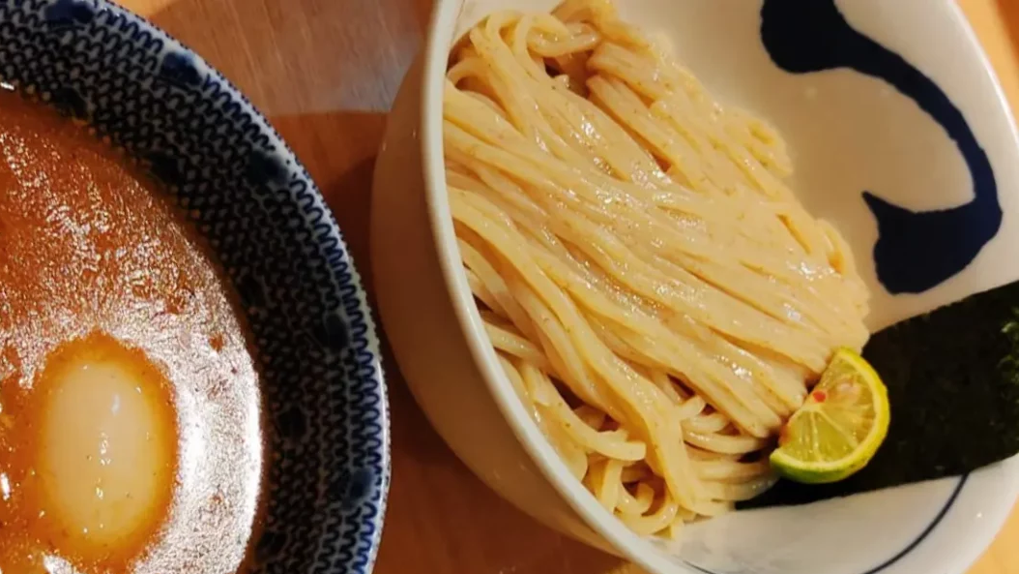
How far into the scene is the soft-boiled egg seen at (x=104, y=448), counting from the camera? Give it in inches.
It's 15.2 in away.
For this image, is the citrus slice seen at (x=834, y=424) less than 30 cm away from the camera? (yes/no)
no
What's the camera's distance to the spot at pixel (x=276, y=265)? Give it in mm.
About 393 mm from the camera.
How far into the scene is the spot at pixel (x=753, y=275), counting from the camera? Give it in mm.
Roughly 454 mm.
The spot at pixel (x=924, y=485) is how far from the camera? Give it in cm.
Roughly 42.3 cm.
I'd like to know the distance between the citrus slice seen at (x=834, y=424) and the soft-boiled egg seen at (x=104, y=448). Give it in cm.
Roughly 19.0 cm in a straight line.
